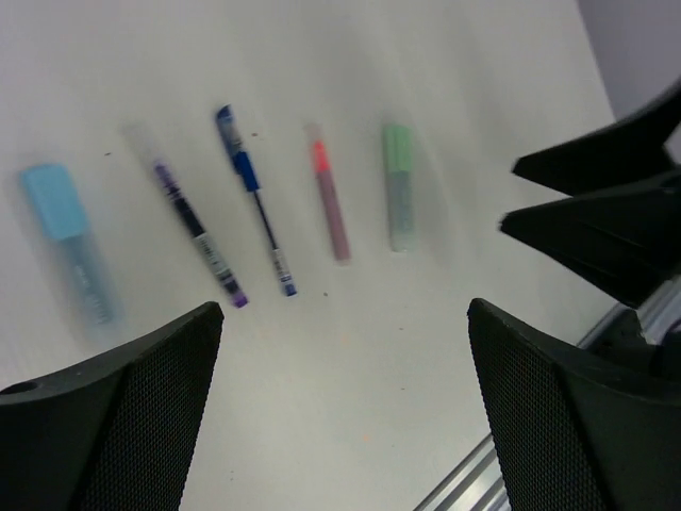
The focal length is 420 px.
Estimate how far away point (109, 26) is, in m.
0.277
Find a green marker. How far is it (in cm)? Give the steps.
Position in the image: (396, 135)
Opposite edges: (396, 124), (402, 251)
Span in the image = √((402 − 396)² + (251 − 124)²) = 127 px
True span ≈ 11.7 cm
Depth = focal length × true span ÷ span in the image = 420 × 11.7 ÷ 127 = 38.7 cm
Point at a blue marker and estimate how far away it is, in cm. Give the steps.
Position in the image: (232, 141)
Opposite edges: (220, 110), (291, 295)
Span in the image = √((291 − 220)² + (295 − 110)²) = 198 px
True span ≈ 14.7 cm
Depth = focal length × true span ÷ span in the image = 420 × 14.7 ÷ 198 = 31.2 cm
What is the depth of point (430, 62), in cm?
43.0
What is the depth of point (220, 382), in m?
0.291
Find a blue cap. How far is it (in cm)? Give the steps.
Position in the image: (48, 183)
Opposite edges: (40, 165), (71, 236)
Span in the image = √((71 − 40)² + (236 − 165)²) = 77 px
True span ≈ 4.6 cm
Depth = focal length × true span ÷ span in the image = 420 × 4.6 ÷ 77 = 25.1 cm
